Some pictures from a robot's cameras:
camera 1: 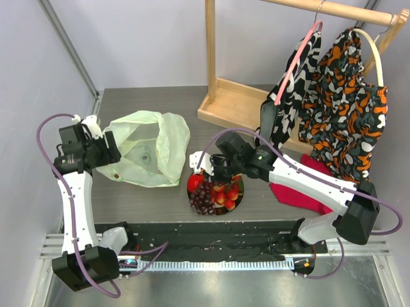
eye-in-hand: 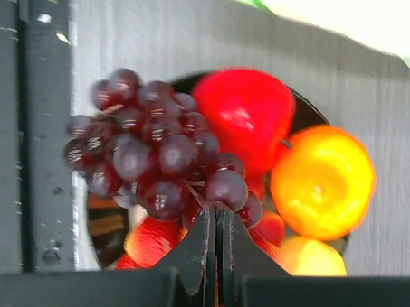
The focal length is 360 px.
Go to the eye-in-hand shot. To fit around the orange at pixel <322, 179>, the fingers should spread 74mm.
